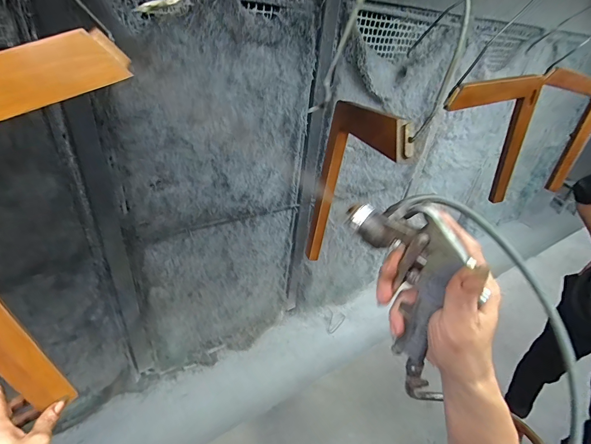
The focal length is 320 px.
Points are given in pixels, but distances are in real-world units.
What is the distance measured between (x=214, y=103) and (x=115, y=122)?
16.18 inches

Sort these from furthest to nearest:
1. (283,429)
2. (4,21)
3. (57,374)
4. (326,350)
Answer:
1. (326,350)
2. (283,429)
3. (4,21)
4. (57,374)

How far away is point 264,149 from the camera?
168.6 centimetres

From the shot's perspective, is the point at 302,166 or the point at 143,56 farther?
the point at 302,166

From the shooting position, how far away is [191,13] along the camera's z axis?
47.63 inches

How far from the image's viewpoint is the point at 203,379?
2.096 meters

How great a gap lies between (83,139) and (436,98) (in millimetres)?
2016

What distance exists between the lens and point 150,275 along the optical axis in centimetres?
169.9

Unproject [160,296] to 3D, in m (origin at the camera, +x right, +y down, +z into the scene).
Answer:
(-0.749, 0.415, 1.795)

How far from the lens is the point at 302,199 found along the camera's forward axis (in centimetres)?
199.6

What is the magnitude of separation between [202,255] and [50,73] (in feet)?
5.018

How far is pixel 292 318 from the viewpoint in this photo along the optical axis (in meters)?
2.617

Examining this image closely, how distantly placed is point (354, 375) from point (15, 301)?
155.5 centimetres

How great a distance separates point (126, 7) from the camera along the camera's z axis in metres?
1.103

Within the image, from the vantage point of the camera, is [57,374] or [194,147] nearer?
[57,374]

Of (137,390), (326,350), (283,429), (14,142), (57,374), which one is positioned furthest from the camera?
(326,350)

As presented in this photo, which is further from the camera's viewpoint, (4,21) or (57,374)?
(4,21)

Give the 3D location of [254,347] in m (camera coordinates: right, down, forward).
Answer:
(-0.301, 0.930, 2.406)

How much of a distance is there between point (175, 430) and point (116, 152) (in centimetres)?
158.4

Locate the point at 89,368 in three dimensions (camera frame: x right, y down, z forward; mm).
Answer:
(-1100, 781, 1727)

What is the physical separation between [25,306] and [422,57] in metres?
2.300

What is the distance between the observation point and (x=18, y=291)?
1.352 metres

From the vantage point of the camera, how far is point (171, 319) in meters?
1.914
